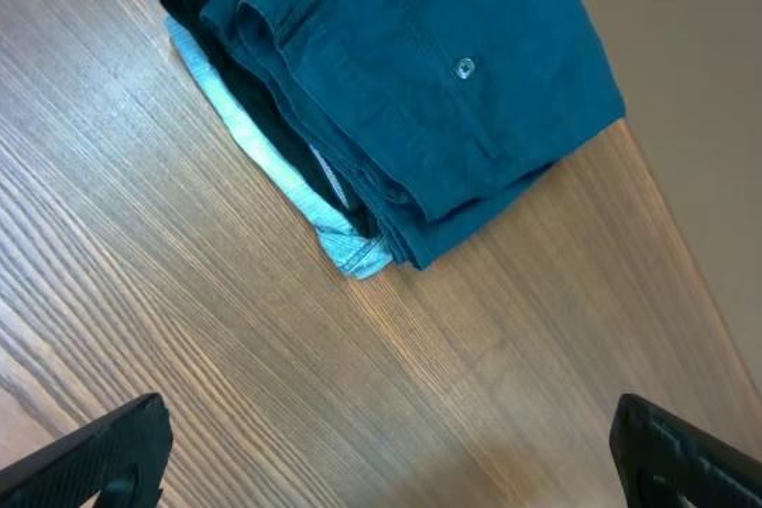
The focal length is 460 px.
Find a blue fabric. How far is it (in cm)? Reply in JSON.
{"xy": [360, 254], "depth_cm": 37.4}
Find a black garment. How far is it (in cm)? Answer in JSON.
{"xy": [247, 89], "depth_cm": 34.1}
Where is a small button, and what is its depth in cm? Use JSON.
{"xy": [464, 65], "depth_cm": 35.8}
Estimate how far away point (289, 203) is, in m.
0.386
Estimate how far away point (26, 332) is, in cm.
31.7
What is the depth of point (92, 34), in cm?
32.6
